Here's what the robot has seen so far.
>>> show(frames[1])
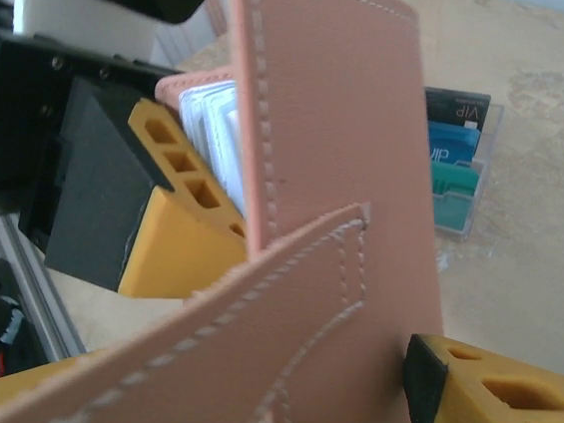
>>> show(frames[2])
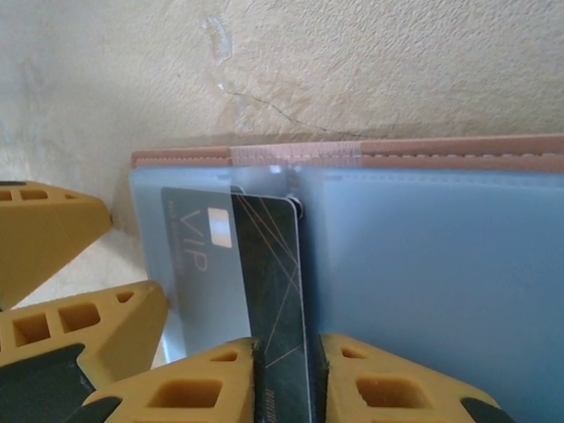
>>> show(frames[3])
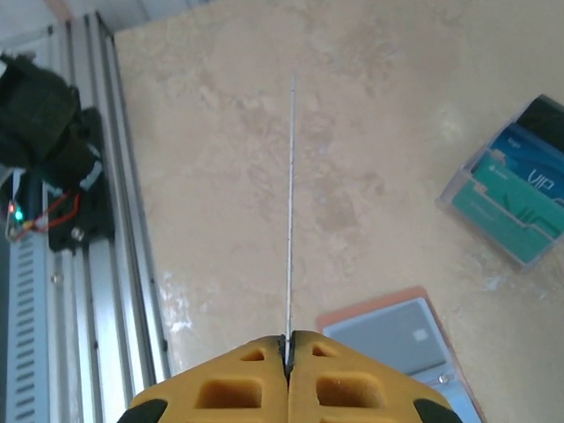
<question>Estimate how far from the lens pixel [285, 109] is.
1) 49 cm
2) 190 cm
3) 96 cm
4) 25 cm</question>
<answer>1) 49 cm</answer>
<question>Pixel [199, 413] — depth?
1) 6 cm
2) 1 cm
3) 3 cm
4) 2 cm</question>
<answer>1) 6 cm</answer>
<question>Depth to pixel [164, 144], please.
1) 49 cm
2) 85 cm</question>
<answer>1) 49 cm</answer>
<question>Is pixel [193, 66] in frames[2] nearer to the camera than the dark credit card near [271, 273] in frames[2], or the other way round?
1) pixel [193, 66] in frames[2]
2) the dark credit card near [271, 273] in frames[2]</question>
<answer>2) the dark credit card near [271, 273] in frames[2]</answer>
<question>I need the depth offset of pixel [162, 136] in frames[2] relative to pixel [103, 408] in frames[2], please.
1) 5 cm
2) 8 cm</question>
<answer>2) 8 cm</answer>
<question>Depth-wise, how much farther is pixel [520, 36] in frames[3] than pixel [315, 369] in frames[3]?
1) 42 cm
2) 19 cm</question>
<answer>1) 42 cm</answer>
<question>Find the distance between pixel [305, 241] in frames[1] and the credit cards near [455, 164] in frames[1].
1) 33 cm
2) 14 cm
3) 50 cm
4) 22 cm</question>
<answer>1) 33 cm</answer>
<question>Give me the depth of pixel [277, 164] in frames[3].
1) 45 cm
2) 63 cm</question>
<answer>1) 45 cm</answer>
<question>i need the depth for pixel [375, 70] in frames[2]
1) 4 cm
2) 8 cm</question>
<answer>2) 8 cm</answer>
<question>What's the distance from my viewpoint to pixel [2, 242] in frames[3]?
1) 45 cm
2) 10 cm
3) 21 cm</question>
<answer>1) 45 cm</answer>
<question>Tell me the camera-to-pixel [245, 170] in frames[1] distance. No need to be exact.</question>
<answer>7 cm</answer>
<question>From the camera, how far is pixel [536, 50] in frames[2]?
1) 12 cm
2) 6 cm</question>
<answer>2) 6 cm</answer>
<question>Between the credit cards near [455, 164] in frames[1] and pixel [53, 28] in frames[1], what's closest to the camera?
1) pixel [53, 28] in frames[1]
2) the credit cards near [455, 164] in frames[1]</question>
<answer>1) pixel [53, 28] in frames[1]</answer>
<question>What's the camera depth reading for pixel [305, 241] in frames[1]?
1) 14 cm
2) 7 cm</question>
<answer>2) 7 cm</answer>
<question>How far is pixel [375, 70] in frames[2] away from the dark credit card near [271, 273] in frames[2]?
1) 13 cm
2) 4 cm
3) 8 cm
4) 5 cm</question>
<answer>4) 5 cm</answer>
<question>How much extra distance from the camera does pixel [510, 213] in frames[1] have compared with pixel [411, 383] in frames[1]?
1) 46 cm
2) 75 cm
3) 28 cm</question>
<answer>3) 28 cm</answer>
